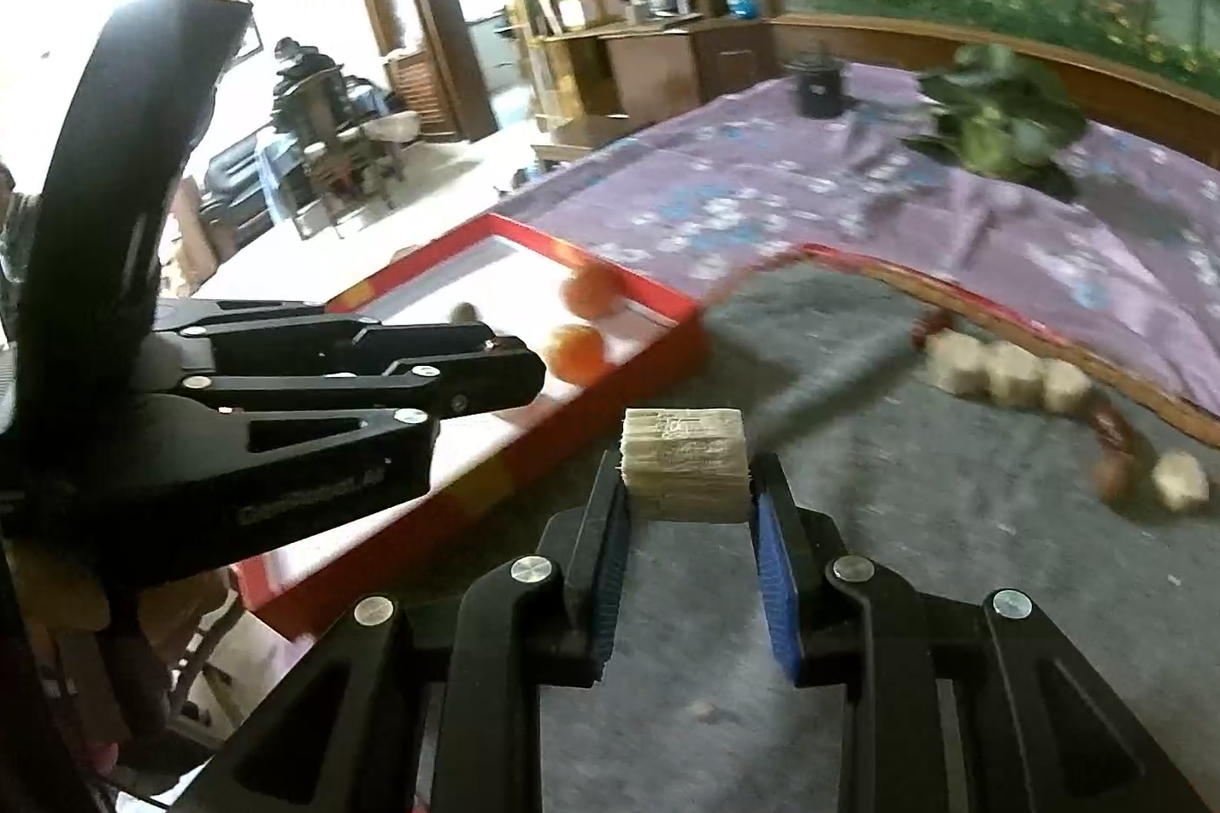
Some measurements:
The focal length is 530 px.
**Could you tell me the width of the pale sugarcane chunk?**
About 2.7 cm

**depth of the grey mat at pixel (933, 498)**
About 19.3 cm

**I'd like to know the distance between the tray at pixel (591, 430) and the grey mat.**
About 15.4 cm

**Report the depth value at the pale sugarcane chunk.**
About 10.8 cm

